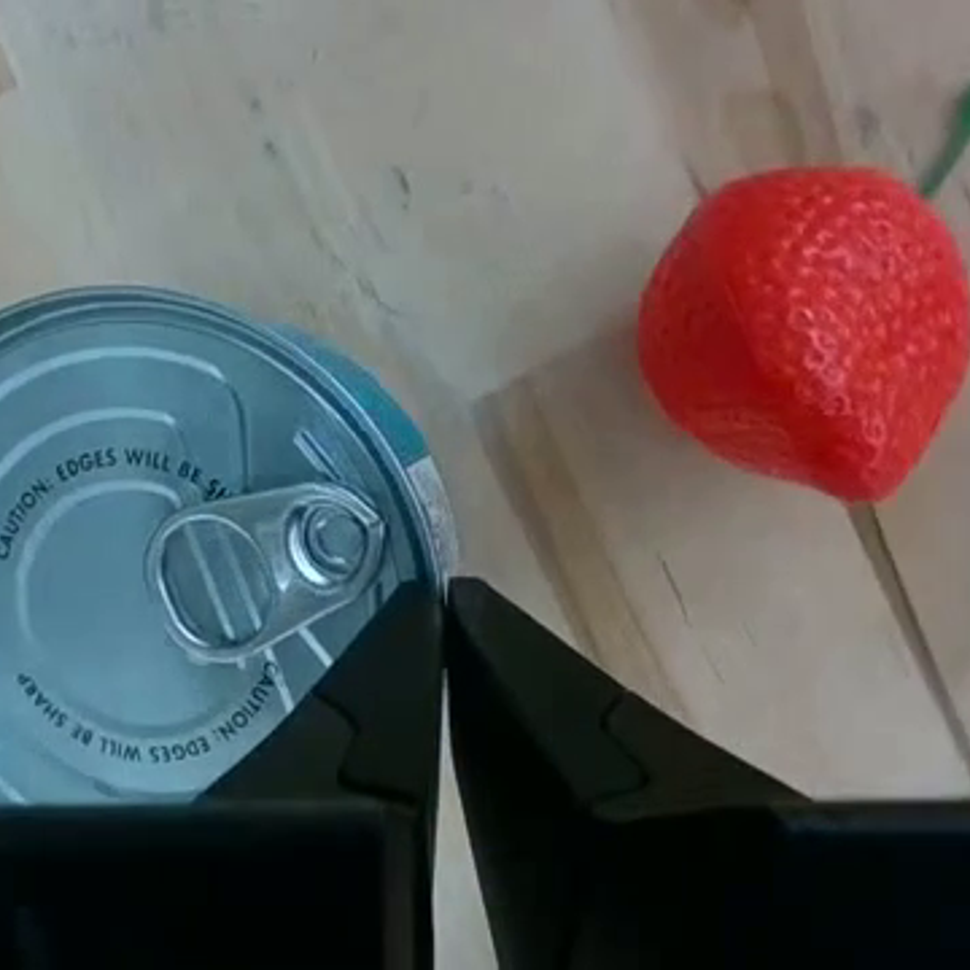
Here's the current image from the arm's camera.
### I need to know which is nearer the camera, the red strawberry at pixel (812, 324) or the tuna can at pixel (144, 556).
Looks like the red strawberry.

### Before I do anything, I need to know how wide the red strawberry at pixel (812, 324) is. I need it in inches.
Roughly 1.4 inches.

